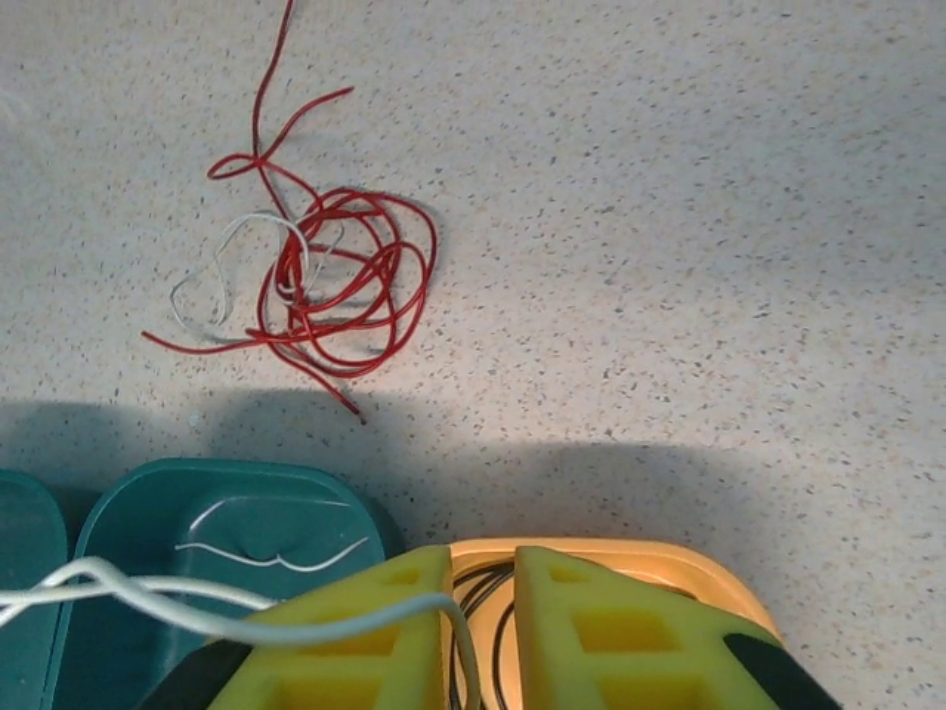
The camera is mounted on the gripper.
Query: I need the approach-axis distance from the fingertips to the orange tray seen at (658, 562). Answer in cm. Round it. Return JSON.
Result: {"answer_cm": 10}
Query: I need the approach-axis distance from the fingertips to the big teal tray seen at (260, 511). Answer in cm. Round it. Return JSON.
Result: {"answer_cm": 19}
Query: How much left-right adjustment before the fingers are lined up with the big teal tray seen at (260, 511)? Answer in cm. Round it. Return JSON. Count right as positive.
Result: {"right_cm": -13}
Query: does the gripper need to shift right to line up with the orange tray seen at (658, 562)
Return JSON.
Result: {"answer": true}
